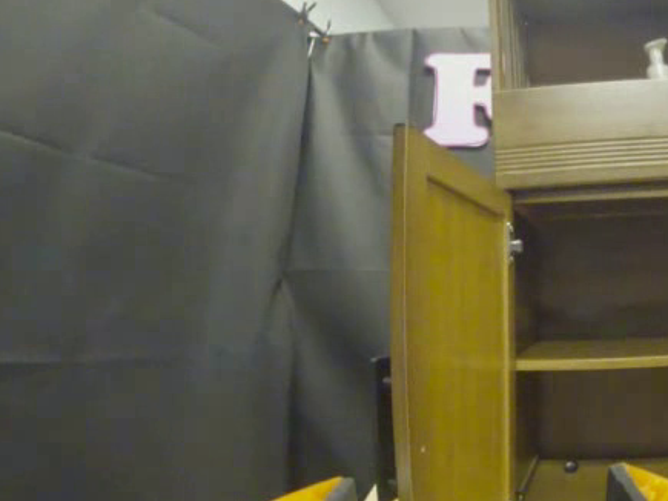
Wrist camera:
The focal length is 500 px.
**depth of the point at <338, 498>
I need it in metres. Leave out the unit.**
0.128

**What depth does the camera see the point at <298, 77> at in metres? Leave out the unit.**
0.895

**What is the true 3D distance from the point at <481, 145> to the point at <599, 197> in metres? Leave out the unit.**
0.460

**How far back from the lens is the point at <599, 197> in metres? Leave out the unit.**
0.325

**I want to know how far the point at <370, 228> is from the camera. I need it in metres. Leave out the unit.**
0.792

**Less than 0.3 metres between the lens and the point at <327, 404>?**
no

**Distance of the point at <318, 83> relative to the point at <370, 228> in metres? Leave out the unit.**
0.328

